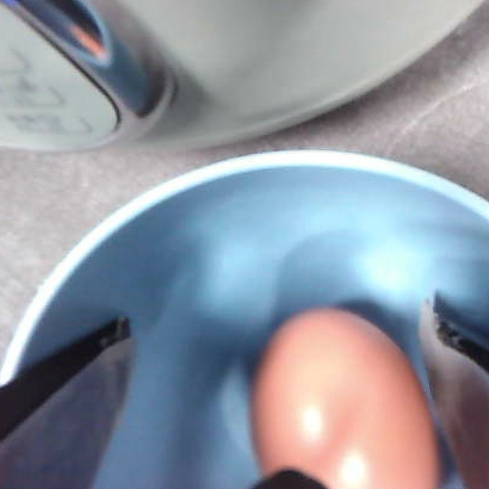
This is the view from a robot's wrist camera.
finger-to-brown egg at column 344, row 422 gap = 2.6 cm
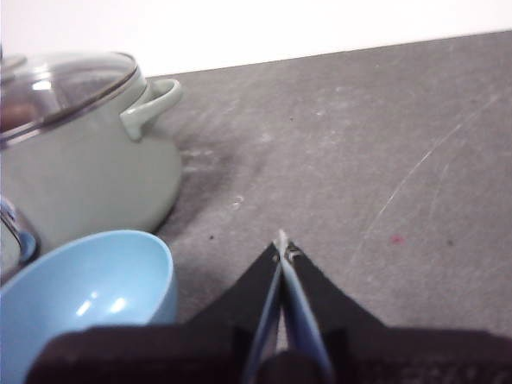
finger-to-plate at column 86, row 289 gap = 21.7 cm
